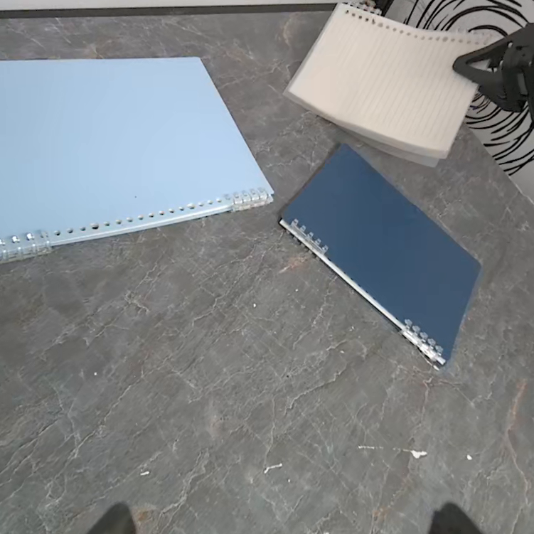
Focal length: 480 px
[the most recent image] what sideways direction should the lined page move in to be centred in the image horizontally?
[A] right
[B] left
[B] left
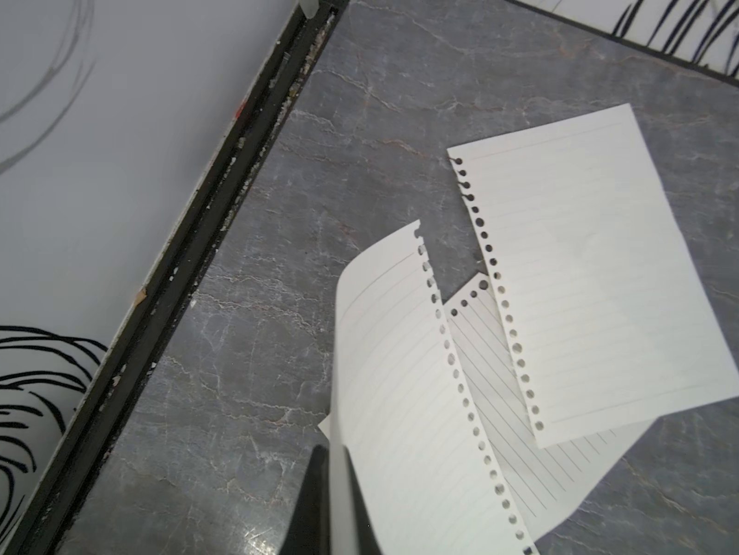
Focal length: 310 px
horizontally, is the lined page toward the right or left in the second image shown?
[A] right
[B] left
[A] right
